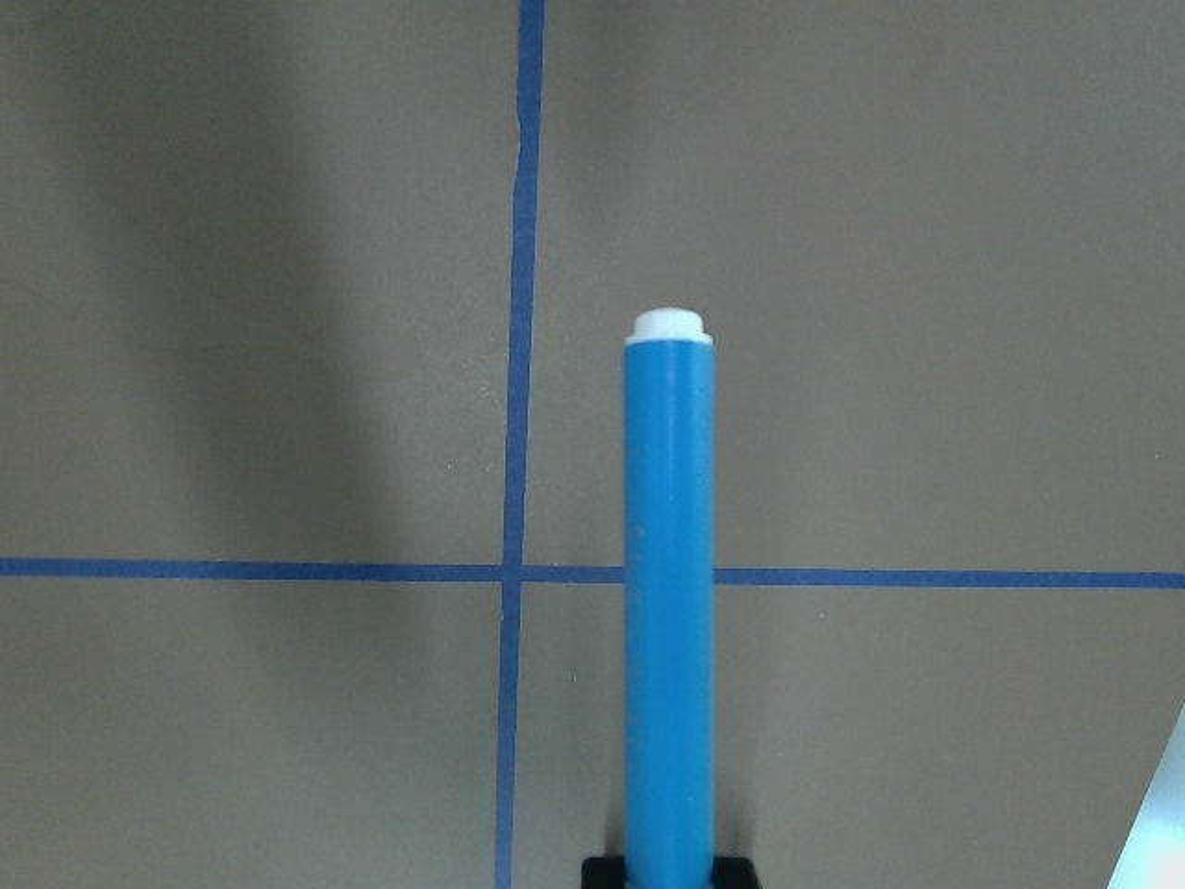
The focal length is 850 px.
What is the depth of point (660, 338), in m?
0.13
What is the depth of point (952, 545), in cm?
45.1
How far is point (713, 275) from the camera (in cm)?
38.4
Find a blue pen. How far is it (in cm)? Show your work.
Location: (669, 350)
Edges: (626, 599), (711, 599)
Size in the image = 711 − 626 = 85 px
Actual size ≈ 1.4 cm
Depth = focal length × actual size / size in the image = 850 × 1.4 / 85 = 14.0 cm
